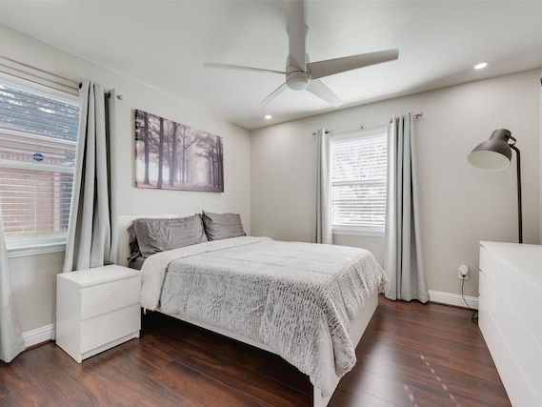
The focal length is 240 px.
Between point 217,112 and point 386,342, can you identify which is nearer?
point 386,342

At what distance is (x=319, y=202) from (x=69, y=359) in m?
2.99

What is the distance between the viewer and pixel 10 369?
1786 millimetres

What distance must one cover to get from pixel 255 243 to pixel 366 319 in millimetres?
1429

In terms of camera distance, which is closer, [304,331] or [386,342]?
[304,331]

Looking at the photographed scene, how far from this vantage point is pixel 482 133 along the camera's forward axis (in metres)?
2.54

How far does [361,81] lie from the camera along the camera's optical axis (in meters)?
2.66

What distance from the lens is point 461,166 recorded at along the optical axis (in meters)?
2.65

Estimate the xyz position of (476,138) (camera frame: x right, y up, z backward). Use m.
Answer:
(2.28, 0.72, -2.57)

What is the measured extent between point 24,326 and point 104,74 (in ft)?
7.71

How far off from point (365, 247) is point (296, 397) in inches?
86.6

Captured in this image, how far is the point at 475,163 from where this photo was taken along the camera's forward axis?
7.29 ft

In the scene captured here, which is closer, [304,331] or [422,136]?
[304,331]

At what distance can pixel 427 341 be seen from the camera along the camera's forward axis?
198 cm

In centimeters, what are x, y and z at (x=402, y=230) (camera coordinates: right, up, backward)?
(160, -32, -286)

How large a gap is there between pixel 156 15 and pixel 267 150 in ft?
8.33

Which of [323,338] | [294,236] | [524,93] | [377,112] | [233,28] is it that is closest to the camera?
[323,338]

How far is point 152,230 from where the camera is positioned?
2589 mm

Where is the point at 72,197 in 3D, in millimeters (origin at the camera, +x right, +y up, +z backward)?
(-1713, 50, -2190)

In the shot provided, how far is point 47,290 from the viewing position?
7.12 feet

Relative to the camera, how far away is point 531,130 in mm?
2327

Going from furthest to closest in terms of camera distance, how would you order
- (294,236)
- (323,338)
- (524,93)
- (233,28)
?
1. (294,236)
2. (524,93)
3. (233,28)
4. (323,338)

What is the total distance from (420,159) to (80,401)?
3.67 metres
